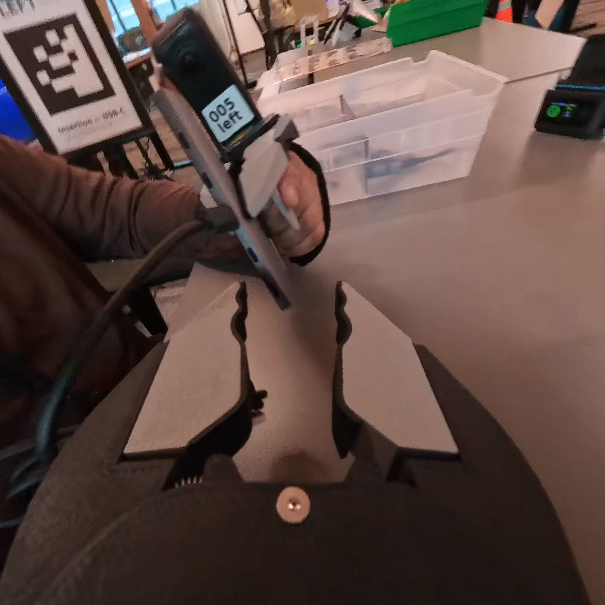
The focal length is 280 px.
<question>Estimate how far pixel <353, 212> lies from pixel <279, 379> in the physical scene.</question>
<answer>Approximately 0.253m.</answer>
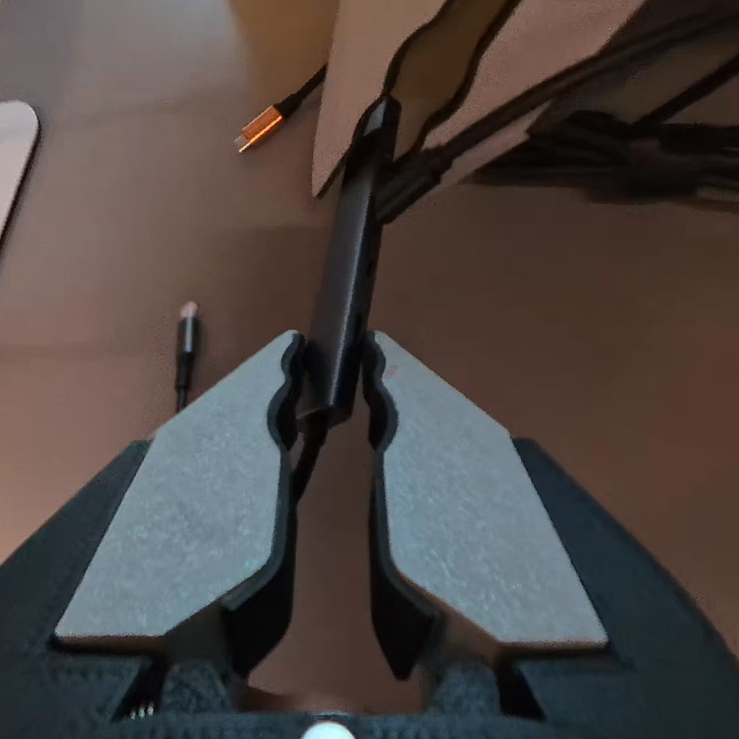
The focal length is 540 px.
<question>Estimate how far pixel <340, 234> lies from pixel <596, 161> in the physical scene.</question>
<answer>Approximately 0.123m.</answer>
